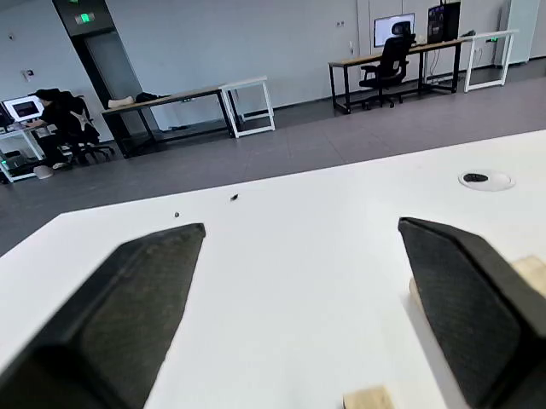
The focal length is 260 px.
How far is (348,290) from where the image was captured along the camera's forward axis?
25.1cm

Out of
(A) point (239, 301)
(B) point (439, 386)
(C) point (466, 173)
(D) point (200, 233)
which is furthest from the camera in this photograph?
(C) point (466, 173)

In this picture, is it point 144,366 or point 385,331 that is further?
point 385,331

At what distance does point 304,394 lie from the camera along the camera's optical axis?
183mm

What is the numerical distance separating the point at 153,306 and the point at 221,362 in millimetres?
180

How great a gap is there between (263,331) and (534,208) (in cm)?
34.3

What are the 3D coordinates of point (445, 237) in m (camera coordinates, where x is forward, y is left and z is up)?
(0.070, -0.044, -0.005)

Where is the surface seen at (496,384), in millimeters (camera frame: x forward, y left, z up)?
(52, -44, -34)

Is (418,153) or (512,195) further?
(418,153)

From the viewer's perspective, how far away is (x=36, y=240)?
0.507 m

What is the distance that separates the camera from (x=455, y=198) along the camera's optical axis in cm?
34.8

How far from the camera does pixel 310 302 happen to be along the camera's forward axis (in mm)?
247

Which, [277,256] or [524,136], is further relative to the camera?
[524,136]

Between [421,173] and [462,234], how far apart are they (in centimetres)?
40.1

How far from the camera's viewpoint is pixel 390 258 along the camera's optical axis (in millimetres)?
276

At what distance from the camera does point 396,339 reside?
0.203 metres

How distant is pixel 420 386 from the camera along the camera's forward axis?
172 mm

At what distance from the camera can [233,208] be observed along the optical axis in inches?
17.31

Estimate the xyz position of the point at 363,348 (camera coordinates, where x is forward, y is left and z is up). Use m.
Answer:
(0.201, -0.063, -0.102)

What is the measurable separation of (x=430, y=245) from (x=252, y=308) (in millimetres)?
210

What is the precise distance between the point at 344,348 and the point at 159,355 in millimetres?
173

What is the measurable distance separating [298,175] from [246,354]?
354mm

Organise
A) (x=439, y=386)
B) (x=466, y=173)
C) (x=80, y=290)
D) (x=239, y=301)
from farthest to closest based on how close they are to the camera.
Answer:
1. (x=466, y=173)
2. (x=239, y=301)
3. (x=439, y=386)
4. (x=80, y=290)
